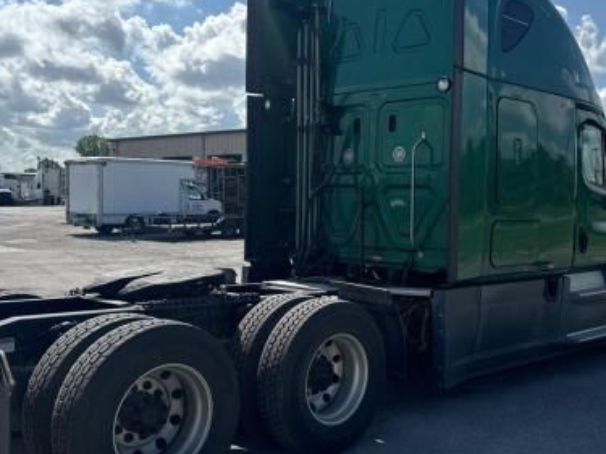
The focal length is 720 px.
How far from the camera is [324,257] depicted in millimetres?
6972

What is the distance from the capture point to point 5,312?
513 centimetres

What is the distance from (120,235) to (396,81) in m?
23.9

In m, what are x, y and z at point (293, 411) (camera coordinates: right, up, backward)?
(-0.06, -1.18, -4.62)

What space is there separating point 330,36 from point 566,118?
97.3 inches

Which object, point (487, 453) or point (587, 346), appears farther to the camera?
point (587, 346)

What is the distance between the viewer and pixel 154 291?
5.17 metres

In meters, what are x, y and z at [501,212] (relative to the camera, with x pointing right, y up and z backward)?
(1.76, 0.13, -6.23)

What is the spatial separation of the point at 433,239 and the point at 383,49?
180cm

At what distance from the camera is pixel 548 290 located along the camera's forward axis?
691 centimetres

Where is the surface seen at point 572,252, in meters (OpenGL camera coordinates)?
(2.75, -0.26, -7.14)

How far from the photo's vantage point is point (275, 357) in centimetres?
462

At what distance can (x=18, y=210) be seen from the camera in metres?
52.3

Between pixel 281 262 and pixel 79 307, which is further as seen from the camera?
pixel 281 262

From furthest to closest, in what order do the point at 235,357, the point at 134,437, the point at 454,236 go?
the point at 454,236 > the point at 235,357 > the point at 134,437

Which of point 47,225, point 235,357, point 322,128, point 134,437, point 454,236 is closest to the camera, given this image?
point 134,437

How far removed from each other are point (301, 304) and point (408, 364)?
4.46 ft

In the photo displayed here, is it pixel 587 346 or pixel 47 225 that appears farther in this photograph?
pixel 47 225

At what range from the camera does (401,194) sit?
6.33 metres

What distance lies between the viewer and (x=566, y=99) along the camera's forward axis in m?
6.96

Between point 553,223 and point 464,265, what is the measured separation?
4.99ft

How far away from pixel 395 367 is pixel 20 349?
2.79 metres

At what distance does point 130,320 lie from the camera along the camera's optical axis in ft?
13.6
